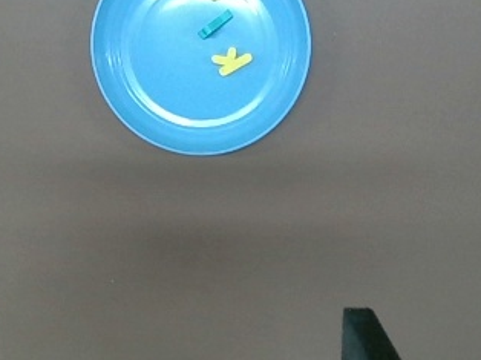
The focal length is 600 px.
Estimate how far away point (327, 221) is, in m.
0.569
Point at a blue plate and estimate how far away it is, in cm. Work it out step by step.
Pixel: (157, 68)
Edge pixels: (91, 44), (310, 44)
Size in pixels = 310 - 91 = 219 px
Real size ≈ 19.8 cm
Distance = focal length · real size / size in pixels = 600 · 19.8 / 219 = 54.2 cm
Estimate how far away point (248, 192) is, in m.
0.569
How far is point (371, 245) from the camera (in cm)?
56.9
